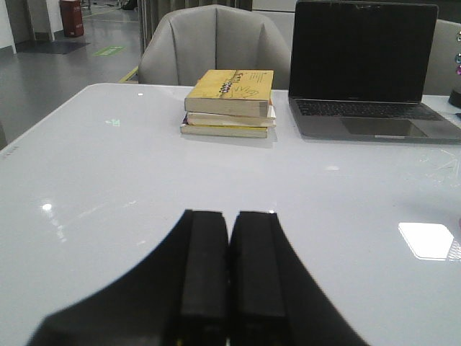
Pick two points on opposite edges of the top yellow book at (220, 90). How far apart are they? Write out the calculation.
Physical size ≈ 14.4 cm
Endpoints: (193, 89), (270, 93)
Apparent size = sqrt((270 - 193)^2 + (93 - 89)^2) = 77 px
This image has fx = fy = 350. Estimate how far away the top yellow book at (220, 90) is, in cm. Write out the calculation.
Depth = focal length * physical size / apparent size = 350 * 14.4 / 77 = 65.5 cm
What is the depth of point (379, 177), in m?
0.509
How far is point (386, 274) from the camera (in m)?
0.341
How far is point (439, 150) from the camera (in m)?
0.597
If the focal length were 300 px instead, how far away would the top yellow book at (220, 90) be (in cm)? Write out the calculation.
Depth = focal length * physical size / apparent size = 300 * 14.4 / 77 = 56.1 cm
